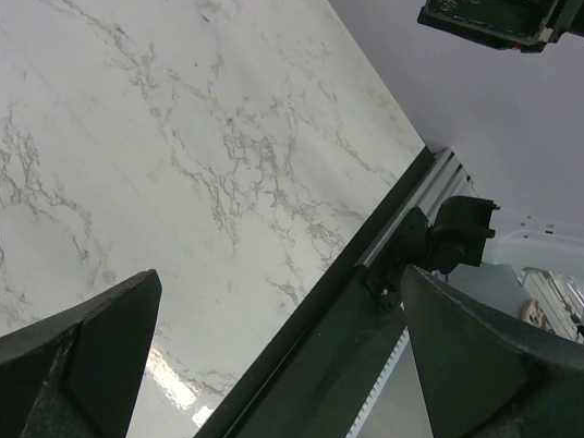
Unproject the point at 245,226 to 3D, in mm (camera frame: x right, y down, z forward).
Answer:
(-55, 9, 509)

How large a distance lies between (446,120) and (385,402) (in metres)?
0.537

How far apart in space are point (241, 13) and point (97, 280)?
1.414ft

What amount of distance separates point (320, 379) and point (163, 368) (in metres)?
0.192

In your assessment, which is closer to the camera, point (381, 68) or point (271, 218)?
point (271, 218)

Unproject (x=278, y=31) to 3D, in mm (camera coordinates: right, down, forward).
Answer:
(-21, -286, 651)

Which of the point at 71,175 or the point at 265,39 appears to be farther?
the point at 265,39

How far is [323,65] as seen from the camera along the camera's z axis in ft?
2.266

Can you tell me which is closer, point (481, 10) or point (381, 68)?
point (481, 10)

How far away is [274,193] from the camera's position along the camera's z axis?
550 millimetres

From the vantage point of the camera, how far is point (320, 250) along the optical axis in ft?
1.870

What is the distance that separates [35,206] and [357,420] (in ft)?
1.404

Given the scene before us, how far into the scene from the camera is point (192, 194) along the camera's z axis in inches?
18.86

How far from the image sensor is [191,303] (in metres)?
0.440

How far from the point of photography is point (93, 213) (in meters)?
0.407

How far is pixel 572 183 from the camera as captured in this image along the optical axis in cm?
77.4

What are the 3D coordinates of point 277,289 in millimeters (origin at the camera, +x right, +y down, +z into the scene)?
(-18, 84, 510)

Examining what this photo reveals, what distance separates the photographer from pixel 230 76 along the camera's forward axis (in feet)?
1.853

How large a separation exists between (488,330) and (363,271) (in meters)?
0.513

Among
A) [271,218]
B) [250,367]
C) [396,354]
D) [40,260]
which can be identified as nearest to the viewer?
[40,260]

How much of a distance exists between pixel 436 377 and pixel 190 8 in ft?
1.878

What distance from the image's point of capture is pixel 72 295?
375 millimetres

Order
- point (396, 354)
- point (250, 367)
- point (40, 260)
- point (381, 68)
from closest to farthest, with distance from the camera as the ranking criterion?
point (40, 260) < point (250, 367) < point (396, 354) < point (381, 68)
